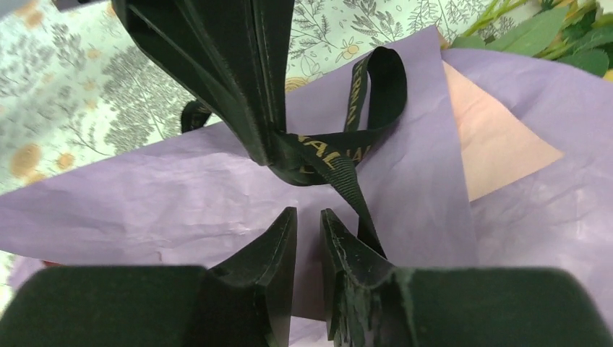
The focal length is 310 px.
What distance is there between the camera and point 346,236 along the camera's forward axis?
10.5cm

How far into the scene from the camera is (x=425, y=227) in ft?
0.507

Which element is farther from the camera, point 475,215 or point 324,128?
point 324,128

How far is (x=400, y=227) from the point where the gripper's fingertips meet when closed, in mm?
47

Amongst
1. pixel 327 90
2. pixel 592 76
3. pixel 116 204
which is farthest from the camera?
pixel 327 90

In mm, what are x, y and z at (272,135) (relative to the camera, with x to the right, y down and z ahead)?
(-16, -18, 133)

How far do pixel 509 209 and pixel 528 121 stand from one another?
0.048 metres

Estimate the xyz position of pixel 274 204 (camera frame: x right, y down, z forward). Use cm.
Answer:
(-1.9, 1.5, 17.0)

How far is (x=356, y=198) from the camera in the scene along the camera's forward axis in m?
0.119

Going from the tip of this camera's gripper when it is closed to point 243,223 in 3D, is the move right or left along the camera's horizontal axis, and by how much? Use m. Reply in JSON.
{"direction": "left", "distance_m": 0.036}

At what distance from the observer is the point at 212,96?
5.44 inches

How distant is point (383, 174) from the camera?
0.566 feet

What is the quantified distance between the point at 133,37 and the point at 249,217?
102 millimetres

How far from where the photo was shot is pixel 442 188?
16.1cm

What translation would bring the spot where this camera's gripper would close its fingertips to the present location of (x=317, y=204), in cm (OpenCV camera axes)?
(0.5, -0.3, 1.9)

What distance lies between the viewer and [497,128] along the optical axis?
0.167 meters

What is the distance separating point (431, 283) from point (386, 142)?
0.157m

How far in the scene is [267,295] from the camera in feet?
0.218

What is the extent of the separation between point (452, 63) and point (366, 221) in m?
0.143

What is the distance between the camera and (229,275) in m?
0.072

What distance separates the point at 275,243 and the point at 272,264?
16mm

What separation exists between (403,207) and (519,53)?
0.124 m

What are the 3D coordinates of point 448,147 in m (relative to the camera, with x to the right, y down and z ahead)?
(0.076, -0.016, 0.170)

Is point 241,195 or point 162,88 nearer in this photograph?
point 241,195

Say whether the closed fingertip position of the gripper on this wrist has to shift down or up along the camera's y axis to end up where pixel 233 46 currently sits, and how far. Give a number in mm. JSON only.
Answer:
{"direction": "up", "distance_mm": 59}

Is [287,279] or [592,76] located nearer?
[287,279]

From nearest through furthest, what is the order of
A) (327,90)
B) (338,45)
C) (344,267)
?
1. (344,267)
2. (327,90)
3. (338,45)
